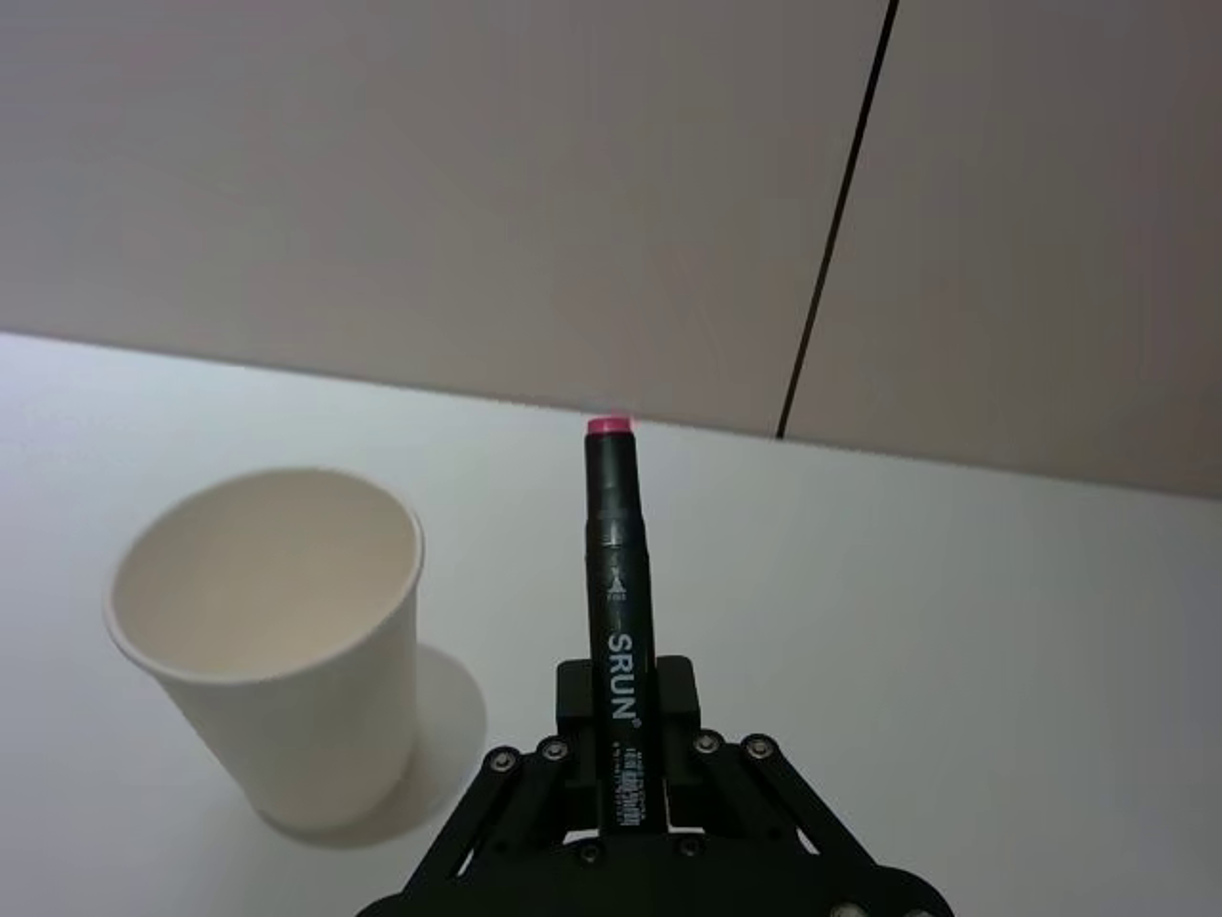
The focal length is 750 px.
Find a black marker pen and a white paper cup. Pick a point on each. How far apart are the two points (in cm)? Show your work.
Black marker pen: at (615, 554), depth ≈ 16.4 cm
White paper cup: at (270, 640), depth ≈ 27.7 cm
Gap in the image plane ≈ 13.5 cm
Depth gap = 27.7 - 16.4 = 11.3 cm
Straight-line distance = √(gap in the image plane² + depth gap²) = √(13.5² + 11.3²) = 17.6 cm
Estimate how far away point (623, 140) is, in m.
0.38
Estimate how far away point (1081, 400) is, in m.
0.43
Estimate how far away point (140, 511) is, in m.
0.38
